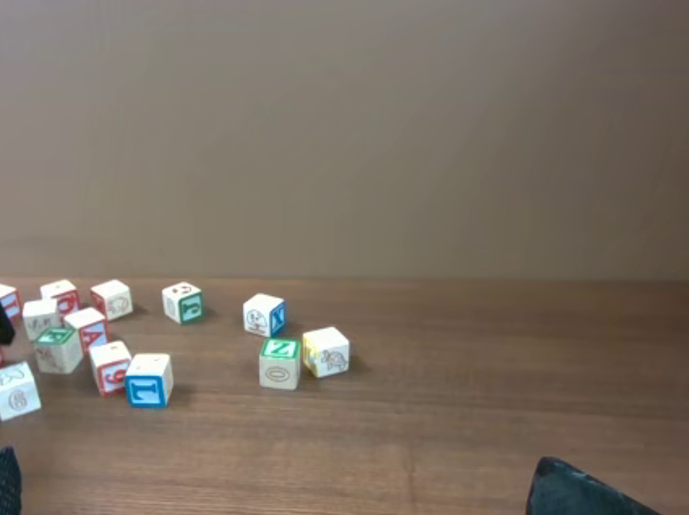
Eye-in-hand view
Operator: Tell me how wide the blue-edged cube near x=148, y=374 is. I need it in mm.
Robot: 36 millimetres
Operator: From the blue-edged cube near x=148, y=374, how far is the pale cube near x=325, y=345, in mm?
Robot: 146 millimetres
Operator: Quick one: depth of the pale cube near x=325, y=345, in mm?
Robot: 444 millimetres
